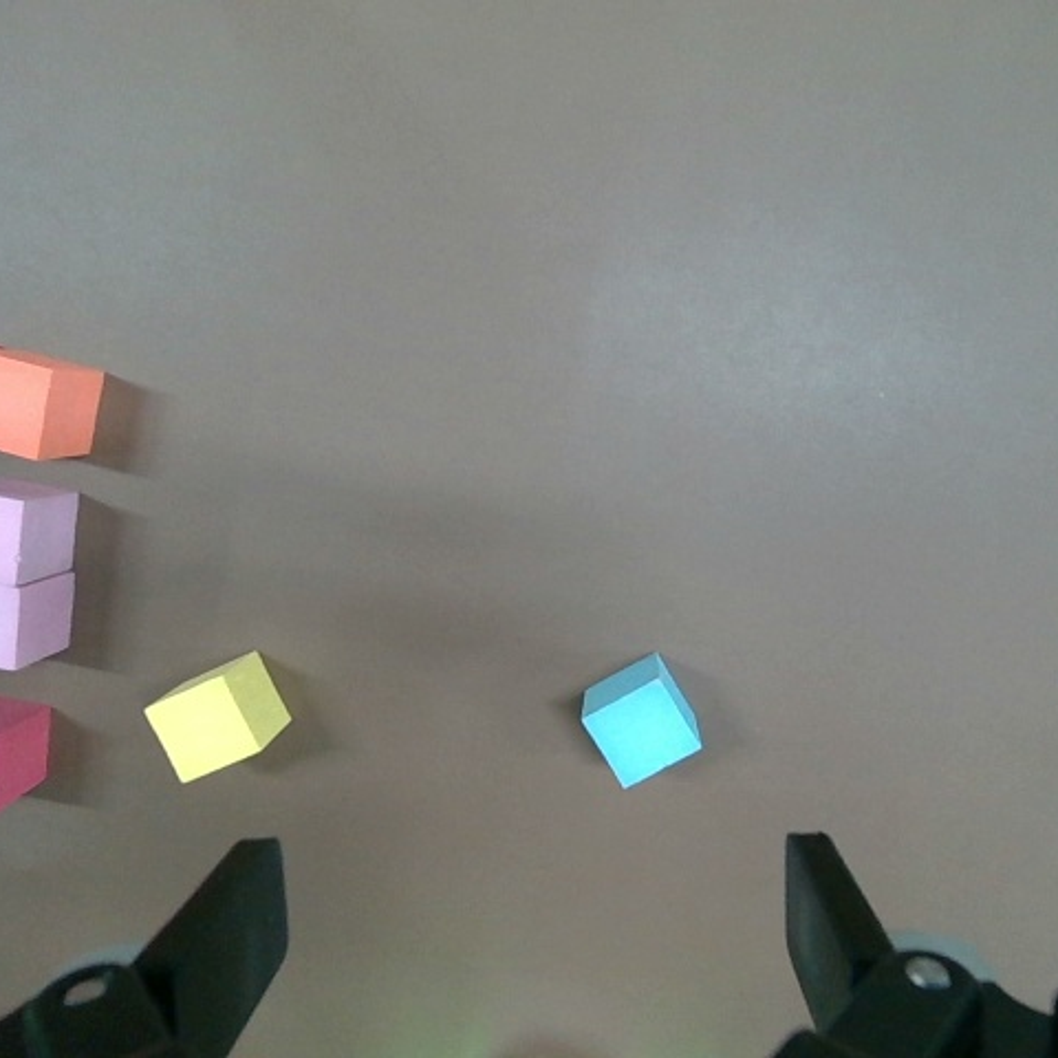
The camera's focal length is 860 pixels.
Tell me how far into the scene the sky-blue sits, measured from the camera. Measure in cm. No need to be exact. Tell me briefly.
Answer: It's 58cm away.
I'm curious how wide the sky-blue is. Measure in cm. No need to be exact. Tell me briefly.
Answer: roughly 7cm
